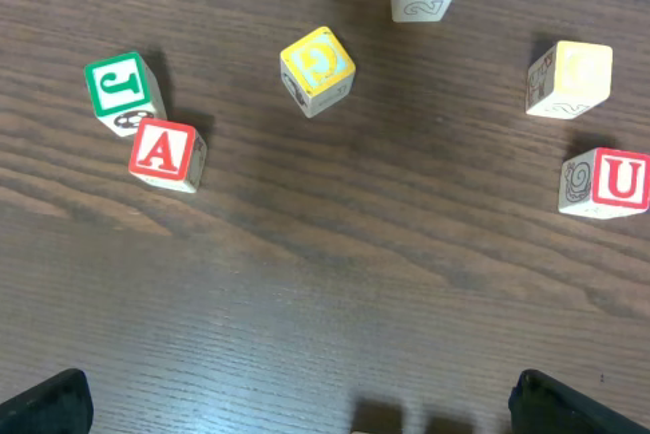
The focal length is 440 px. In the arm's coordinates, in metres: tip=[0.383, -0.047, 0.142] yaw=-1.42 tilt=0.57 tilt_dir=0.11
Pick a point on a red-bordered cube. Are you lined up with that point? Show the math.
Red-bordered cube: at (167, 156)
Going straight down, the gripper lands at: (289, 331)
Error right in the picture ~ -0.064 m
Error up in the picture ~ 0.091 m
Picture right, in the arm's axes = (cos(yaw), sin(yaw)) = (cos(-1.42), sin(-1.42)) = (0.150, -0.989)
Picture up, in the arm's axes = (-sin(yaw), cos(yaw)) = (0.989, 0.150)
Move = error right * picture right + error up * picture up = -0.064 * (0.150, -0.989) + 0.091 * (0.989, 0.150) = (0.080, 0.077) m
New position = tip + move = (0.383, -0.047) + (0.080, 0.077) = (0.463, 0.030) m
Distance to move = sqrt(0.080**2 + 0.077**2) = 0.111 m
Lined up (within 0.02 m)? 0.111 >= 0.02, so no
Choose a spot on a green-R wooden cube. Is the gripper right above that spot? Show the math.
Green-R wooden cube: at (121, 78)
Going straight down, the gripper lands at: (289, 331)
Error right in the picture ~ -0.090 m
Error up in the picture ~ 0.132 m
Picture right, in the arm's axes = (cos(yaw), sin(yaw)) = (cos(-1.42), sin(-1.42)) = (0.150, -0.989)
Picture up, in the arm's axes = (-sin(yaw), cos(yaw)) = (0.989, 0.150)
Move = error right * picture right + error up * picture up = -0.090 * (0.150, -0.989) + 0.132 * (0.989, 0.150) = (0.117, 0.109) m
New position = tip + move = (0.383, -0.047) + (0.117, 0.109) = (0.500, 0.062) m
Distance to move = sqrt(0.117**2 + 0.109**2) = 0.160 m
Lined up (within 0.02 m)? 0.160 >= 0.02, so no
